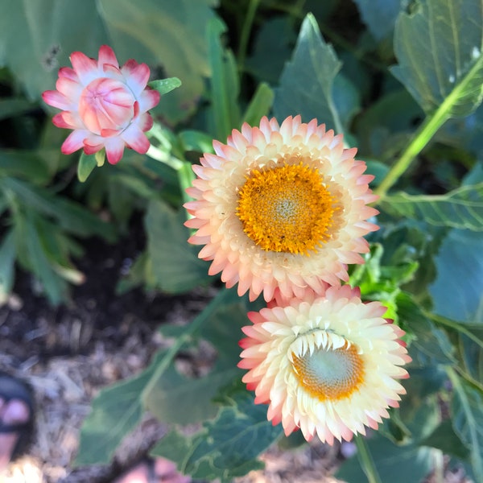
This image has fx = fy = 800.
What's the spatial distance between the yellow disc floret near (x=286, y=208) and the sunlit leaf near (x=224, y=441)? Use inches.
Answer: Around 3.5 in, point to point.
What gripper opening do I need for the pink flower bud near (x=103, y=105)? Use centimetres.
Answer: Approximately 3.2 cm.
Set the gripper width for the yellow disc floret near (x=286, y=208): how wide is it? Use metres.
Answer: The yellow disc floret near (x=286, y=208): about 0.027 m.
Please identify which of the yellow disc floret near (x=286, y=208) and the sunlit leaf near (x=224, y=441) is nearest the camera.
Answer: Going with the yellow disc floret.
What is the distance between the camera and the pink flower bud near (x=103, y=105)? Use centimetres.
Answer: 20.6 cm from the camera.
